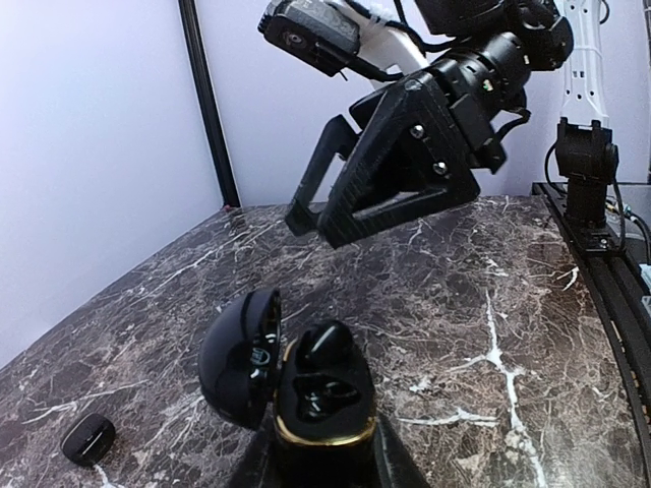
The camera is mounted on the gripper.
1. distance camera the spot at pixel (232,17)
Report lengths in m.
0.687
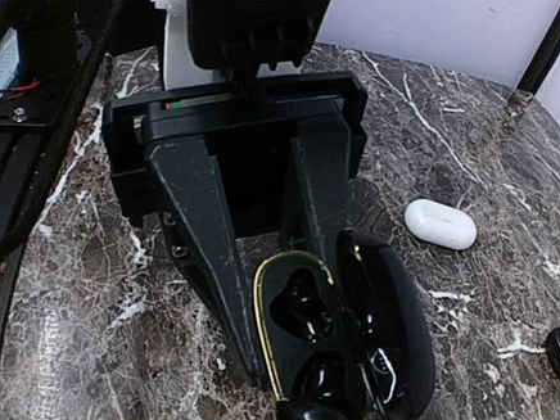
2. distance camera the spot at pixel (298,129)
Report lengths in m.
0.145
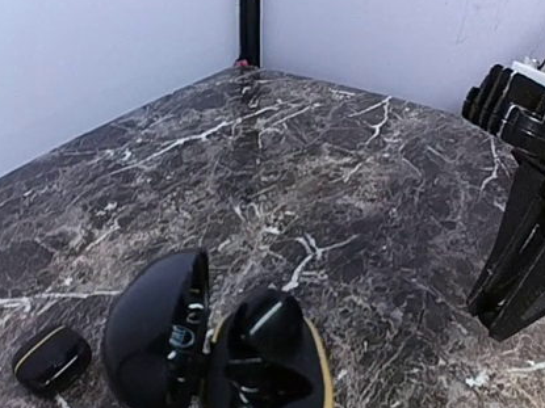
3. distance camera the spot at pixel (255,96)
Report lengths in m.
0.675
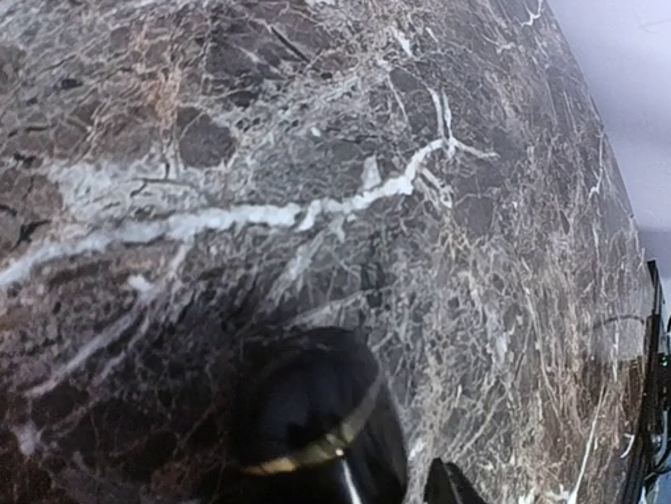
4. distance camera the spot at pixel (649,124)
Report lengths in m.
0.484
